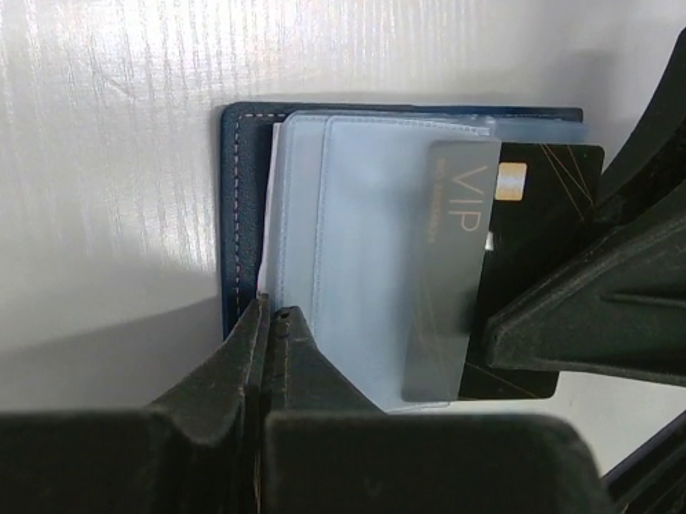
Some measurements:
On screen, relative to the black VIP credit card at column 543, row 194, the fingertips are lower.
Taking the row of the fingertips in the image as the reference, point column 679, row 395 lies below it.
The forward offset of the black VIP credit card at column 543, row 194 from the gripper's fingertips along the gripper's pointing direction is 3.2 cm.
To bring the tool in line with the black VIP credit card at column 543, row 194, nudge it right.
